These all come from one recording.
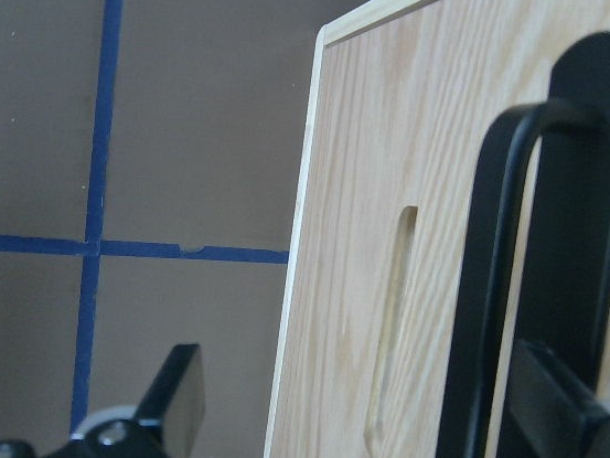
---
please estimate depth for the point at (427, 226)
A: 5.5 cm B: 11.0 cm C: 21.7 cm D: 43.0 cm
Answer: C: 21.7 cm
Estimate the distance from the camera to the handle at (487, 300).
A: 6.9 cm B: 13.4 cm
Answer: B: 13.4 cm
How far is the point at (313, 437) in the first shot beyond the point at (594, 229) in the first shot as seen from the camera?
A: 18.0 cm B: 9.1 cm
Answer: A: 18.0 cm
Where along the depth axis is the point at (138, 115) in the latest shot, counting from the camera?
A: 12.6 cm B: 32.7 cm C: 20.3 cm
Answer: B: 32.7 cm
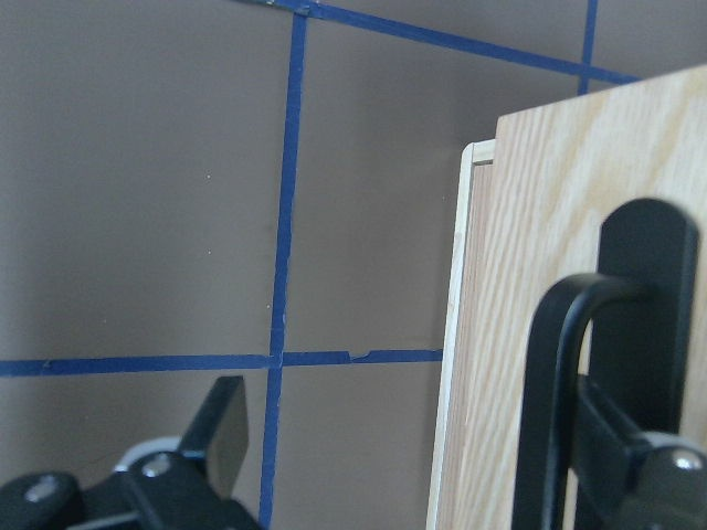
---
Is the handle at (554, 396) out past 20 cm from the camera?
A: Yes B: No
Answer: B: No
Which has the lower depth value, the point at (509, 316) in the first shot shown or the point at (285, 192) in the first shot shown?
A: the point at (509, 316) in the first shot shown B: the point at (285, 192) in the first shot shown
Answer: A: the point at (509, 316) in the first shot shown
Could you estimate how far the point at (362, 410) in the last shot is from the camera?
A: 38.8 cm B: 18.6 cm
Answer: A: 38.8 cm
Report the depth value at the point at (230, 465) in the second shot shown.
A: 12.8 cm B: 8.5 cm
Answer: A: 12.8 cm
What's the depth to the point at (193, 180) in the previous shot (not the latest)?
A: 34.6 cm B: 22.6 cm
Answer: A: 34.6 cm
